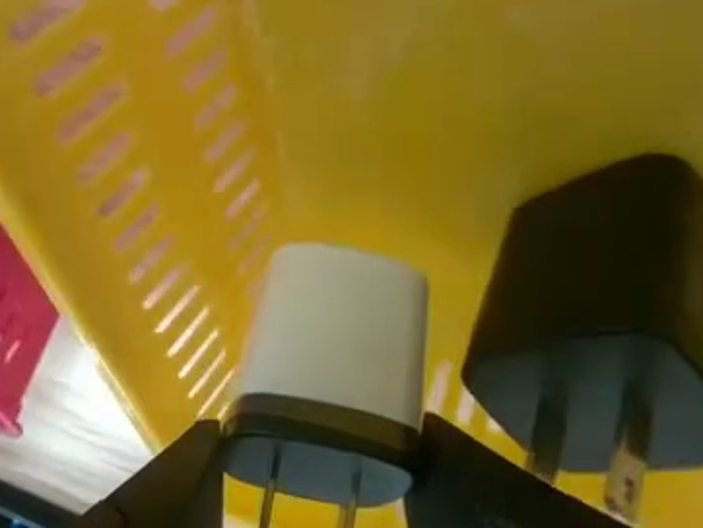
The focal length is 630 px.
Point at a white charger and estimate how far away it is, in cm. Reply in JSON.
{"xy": [329, 363], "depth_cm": 8.9}
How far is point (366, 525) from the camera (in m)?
0.137
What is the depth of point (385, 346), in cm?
9.2
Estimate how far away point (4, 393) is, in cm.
16.4
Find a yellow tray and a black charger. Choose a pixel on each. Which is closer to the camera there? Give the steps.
Yellow tray: at (451, 109), depth ≈ 11.2 cm
Black charger: at (616, 334), depth ≈ 8.3 cm
Depths: 8.3 < 11.2
Closer to the camera: black charger
